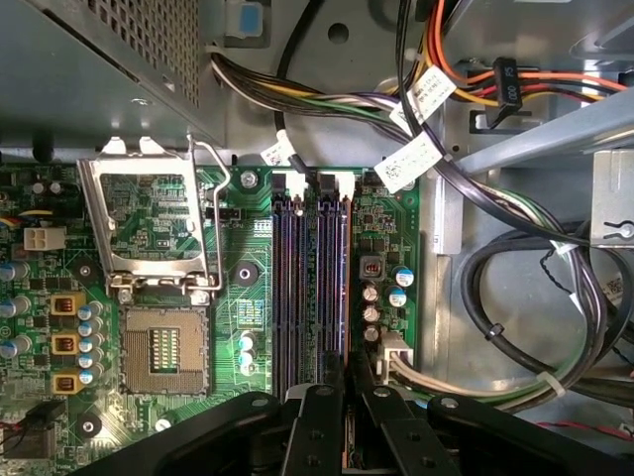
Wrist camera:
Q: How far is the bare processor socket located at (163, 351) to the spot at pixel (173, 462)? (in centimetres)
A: about 11.2 centimetres
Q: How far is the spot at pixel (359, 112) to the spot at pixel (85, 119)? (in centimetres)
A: about 10.5 centimetres
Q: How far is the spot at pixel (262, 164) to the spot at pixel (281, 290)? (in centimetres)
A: about 6.1 centimetres
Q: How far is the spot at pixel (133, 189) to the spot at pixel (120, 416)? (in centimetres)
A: about 10.9 centimetres
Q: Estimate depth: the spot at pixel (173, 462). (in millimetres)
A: about 80 millimetres
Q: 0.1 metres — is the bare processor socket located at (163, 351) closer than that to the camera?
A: nope
